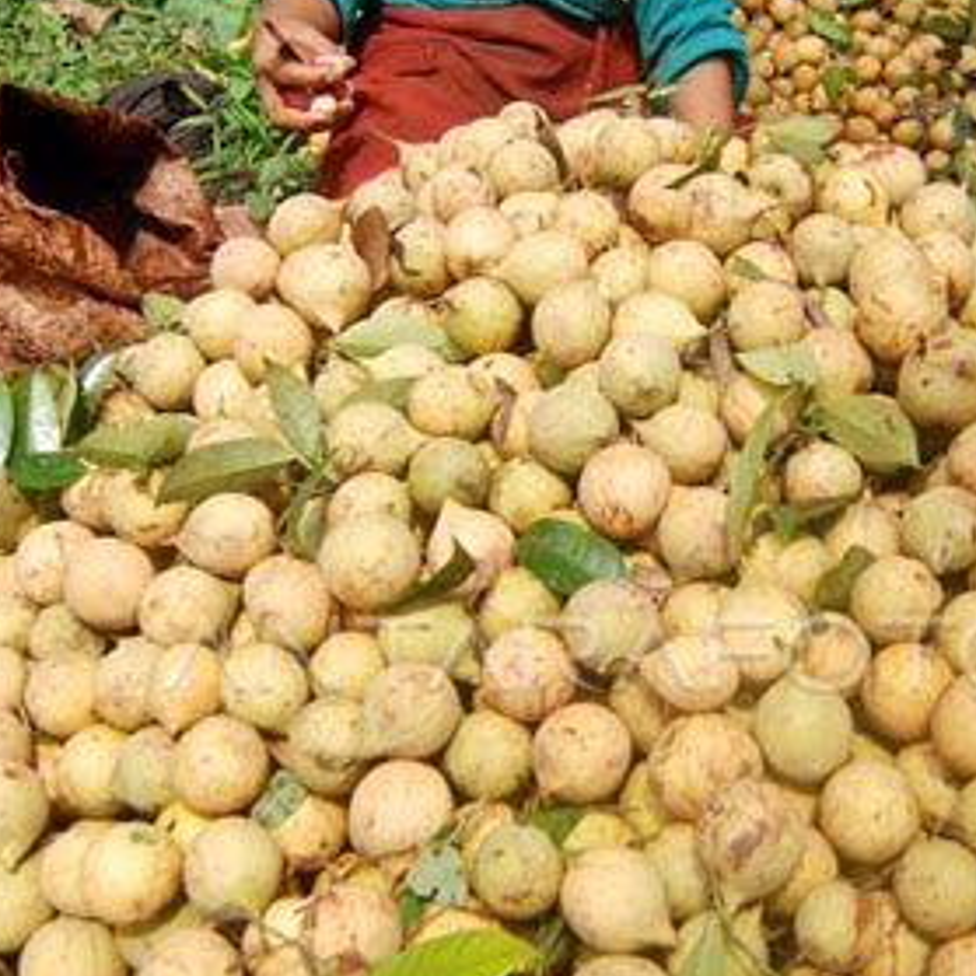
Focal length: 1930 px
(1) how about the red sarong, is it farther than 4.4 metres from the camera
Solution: No
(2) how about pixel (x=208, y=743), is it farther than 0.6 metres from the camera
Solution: Yes
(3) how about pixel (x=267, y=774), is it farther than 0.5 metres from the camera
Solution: Yes
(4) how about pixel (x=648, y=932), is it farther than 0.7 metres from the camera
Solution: Yes
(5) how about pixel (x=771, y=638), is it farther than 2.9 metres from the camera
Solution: No
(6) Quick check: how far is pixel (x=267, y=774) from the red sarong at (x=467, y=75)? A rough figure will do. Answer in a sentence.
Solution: I'd say 1.1 metres.
